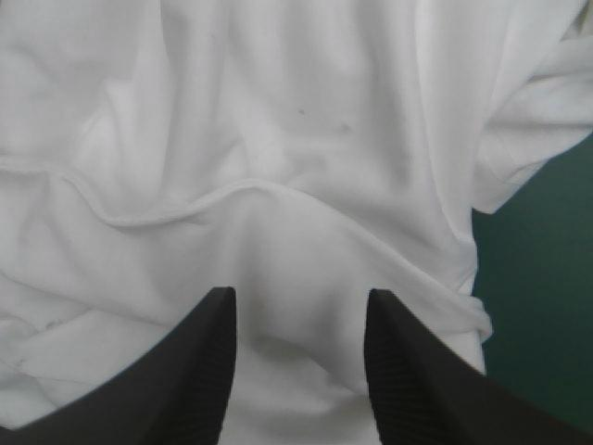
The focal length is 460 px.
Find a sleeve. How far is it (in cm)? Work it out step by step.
Pixel: (547, 116)
Opposite edges: (515, 89), (578, 142)
Size in the image = √((578 - 515)² + (142 - 89)²) = 82 px
True size ≈ 2.7 cm
Depth = focal length × true size / size in the image = 460 × 2.7 / 82 = 15.1 cm
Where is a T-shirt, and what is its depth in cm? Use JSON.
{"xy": [297, 153], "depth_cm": 16.9}
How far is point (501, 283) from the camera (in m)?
0.165
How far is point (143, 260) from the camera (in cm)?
18.5
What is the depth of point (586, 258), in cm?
15.8
